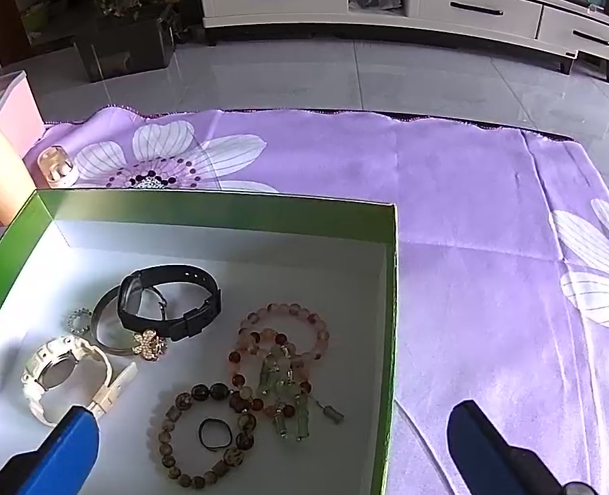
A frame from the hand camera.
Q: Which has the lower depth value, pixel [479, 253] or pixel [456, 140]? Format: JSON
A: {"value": "pixel [479, 253]"}
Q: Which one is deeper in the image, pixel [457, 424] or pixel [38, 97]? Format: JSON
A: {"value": "pixel [38, 97]"}
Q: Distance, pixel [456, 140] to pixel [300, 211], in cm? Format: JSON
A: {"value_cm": 25.3}
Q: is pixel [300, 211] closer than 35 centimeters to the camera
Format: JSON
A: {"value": true}
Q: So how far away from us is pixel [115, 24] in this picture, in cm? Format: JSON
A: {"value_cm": 145.5}
